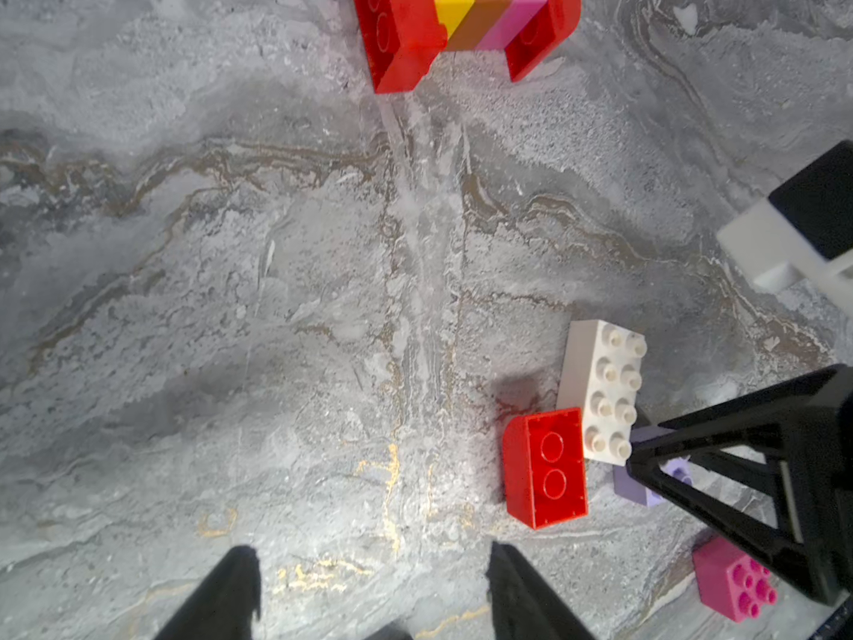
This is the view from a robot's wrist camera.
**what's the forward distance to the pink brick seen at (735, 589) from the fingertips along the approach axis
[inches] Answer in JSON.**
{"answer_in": 3.2}

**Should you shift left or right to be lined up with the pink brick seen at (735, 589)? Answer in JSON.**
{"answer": "right"}

